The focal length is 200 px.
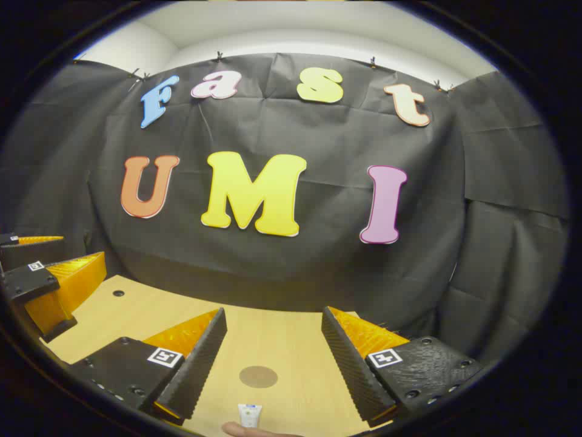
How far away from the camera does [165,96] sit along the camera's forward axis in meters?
0.663

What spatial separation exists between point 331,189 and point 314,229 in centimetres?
16.9

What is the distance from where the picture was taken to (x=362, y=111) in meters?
0.681

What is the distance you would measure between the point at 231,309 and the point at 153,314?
30.2cm

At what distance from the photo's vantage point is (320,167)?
67.8 cm

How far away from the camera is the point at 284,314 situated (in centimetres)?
66.3

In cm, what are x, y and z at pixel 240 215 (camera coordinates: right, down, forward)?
(-17.9, -1.2, 67.9)

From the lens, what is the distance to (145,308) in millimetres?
473

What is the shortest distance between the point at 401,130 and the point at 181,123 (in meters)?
0.977

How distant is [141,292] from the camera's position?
56.3 cm

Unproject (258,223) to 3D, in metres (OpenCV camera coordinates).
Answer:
(-0.114, 0.020, 0.677)

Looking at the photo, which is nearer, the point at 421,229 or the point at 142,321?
the point at 142,321

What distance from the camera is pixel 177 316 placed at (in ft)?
1.630

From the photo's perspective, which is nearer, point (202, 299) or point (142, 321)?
point (142, 321)

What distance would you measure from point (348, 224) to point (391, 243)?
0.675 ft

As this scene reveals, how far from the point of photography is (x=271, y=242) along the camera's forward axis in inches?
26.64

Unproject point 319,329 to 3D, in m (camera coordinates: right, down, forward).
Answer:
(0.108, 0.443, 0.581)

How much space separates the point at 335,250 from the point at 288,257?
0.169 m

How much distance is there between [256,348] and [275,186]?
0.605m

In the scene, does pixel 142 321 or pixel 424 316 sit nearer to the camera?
pixel 142 321

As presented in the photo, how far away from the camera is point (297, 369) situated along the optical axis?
1.178 feet
